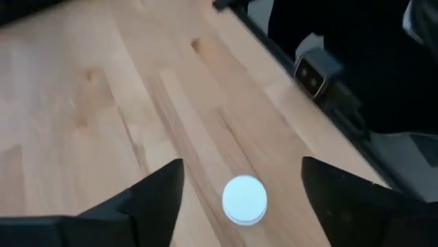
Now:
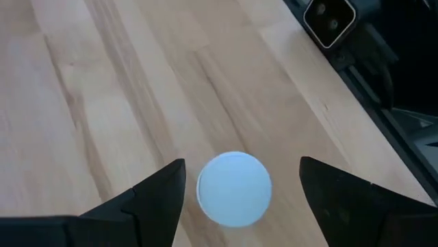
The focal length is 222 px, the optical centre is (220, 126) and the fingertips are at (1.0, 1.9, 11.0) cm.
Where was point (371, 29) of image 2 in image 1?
[340, 85]
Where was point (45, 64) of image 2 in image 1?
[119, 125]
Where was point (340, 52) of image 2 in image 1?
[325, 99]
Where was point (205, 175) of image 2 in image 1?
[226, 192]
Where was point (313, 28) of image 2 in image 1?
[303, 83]
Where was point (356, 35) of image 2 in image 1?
[331, 88]
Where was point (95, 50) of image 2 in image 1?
[150, 112]
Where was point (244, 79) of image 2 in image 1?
[253, 125]
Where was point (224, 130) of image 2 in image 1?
[241, 164]
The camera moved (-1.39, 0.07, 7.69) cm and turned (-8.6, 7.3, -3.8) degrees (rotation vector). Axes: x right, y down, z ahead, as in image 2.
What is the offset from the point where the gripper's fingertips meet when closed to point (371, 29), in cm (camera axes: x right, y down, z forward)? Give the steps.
Same point in image 1: (340, 85)
Lens distortion: small
With the camera's turn undone = (340, 85) rotated by (8.6, -7.3, 3.8) degrees = (313, 60)
Shift in x = 313 - 371 = -58 px
Pixels from centre = 313 - 220 = 93 px
Depth = (focal length · move right - pixels from centre · move ahead) / shift = (222 · (-1.39) - 93 · 7.69) / (-58) = (-308.58 - 715.17) / (-58) = -1023.75 / (-58) = 17.7 cm
Right of the camera = (x - centre x) · depth / focal length = (371 - 220) · 17.7 / 222 = 12.0 cm
Down from the camera = (y - centre y) · depth / focal length = (29 - 126) · 17.7 / 222 = -7.7 cm
Offset = (right, down, depth) - fingertips = (12.0, -7.7, 17.7) - (1.0, 1.9, 11.0) = (11.0, -9.6, 6.7) cm
If I closed now, would that point be between the fingertips? no
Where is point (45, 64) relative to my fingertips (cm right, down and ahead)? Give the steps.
Same point in image 1: (119, 125)
Lens distortion: small
With the camera's turn undone = (119, 125) rotated by (8.6, -7.3, 3.8) degrees = (82, 82)
Shift in x = 82 - 45 = 37 px
Pixels from centre = 82 - 220 = -138 px
Depth = (focal length · move right - pixels from centre · move ahead) / shift = (222 · (-1.39) - (-138) · 7.69) / 37 = (-308.58 - (-1061.22)) / 37 = 752.64 / 37 = 20.3 cm
Right of the camera ≈ -16.3 cm
Down from the camera ≈ -5.7 cm
Offset = (right, down, depth) - fingertips = (-16.3, -5.7, 20.3) - (1.0, 1.9, 11.0) = (-17.3, -7.6, 9.3) cm
If I closed now, would that point be between the fingertips? no
